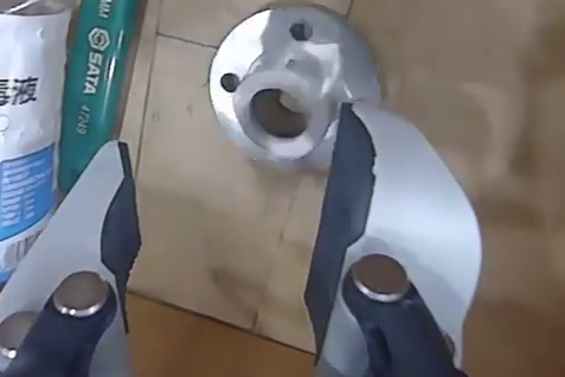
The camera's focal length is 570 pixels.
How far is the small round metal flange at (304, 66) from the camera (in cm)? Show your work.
Actual size ≈ 5.4 cm
Edge pixels: (239, 147), (343, 18)
Size in pixels = √((343 − 239)² + (147 − 18)²) = 166 px
Distance from the camera = focal length × actual size / size in pixels = 570 × 5.4 / 166 = 18.5 cm
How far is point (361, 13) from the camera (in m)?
0.175
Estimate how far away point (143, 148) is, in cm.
21.4
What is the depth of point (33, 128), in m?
0.174
